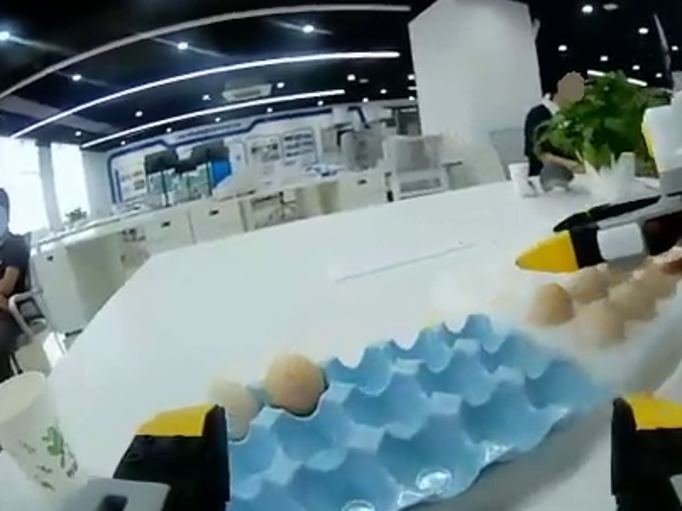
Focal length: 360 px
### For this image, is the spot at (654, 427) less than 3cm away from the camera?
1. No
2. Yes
1

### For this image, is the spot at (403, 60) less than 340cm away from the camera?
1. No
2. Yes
1

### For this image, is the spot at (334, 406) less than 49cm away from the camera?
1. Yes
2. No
1

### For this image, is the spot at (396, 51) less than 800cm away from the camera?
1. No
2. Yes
2

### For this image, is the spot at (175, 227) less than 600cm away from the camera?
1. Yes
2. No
1

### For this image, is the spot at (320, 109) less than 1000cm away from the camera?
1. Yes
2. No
1

